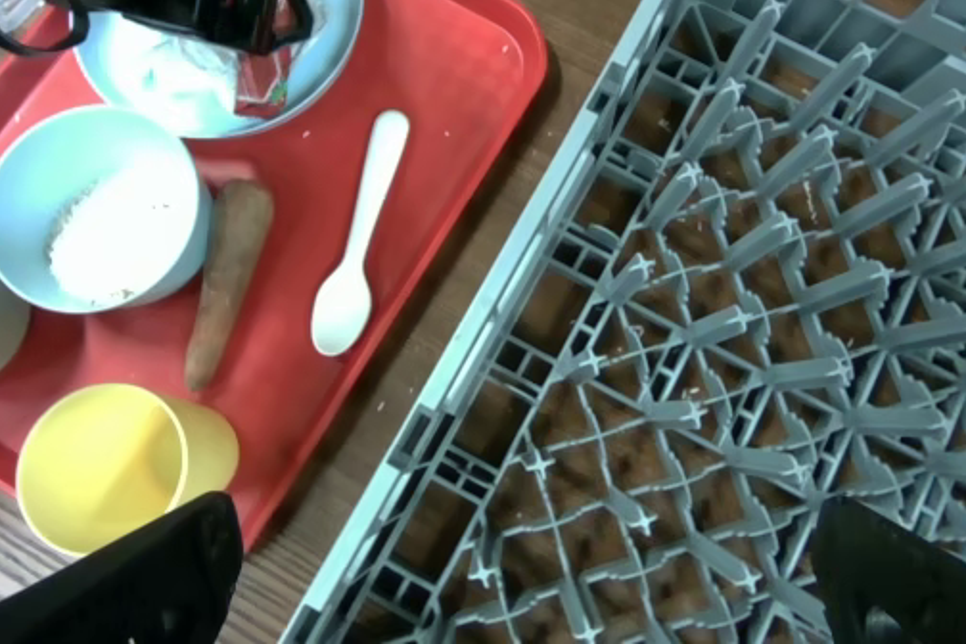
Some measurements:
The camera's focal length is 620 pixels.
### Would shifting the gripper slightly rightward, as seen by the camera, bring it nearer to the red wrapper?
no

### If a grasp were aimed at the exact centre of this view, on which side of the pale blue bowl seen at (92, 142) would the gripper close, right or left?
right

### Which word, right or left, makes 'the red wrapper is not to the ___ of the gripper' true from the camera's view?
right

